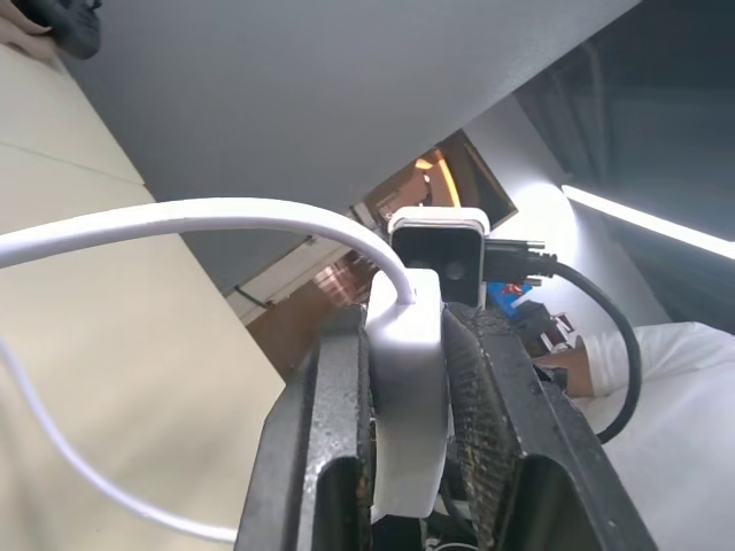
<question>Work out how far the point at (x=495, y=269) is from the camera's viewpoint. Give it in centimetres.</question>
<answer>approximately 20.6 cm</answer>
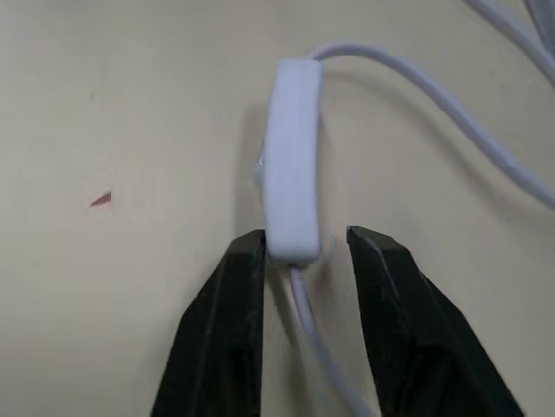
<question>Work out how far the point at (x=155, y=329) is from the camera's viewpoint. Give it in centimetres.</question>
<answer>approximately 10.5 cm</answer>
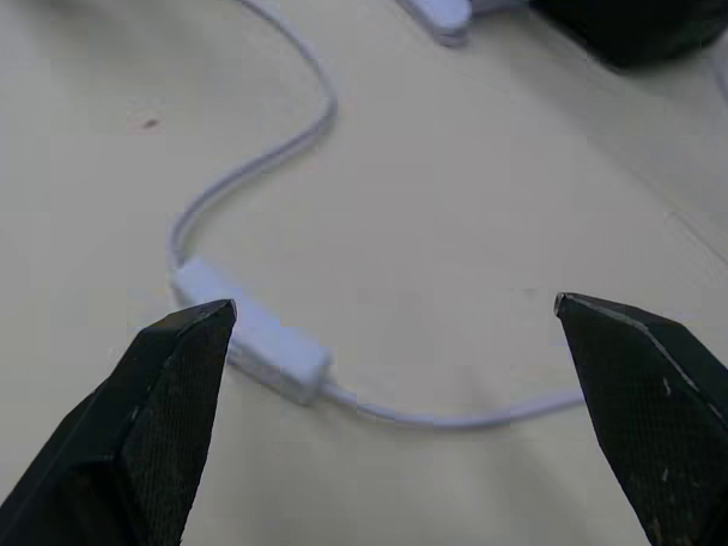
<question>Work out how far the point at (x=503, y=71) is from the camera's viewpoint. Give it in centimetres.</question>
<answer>approximately 30.5 cm</answer>
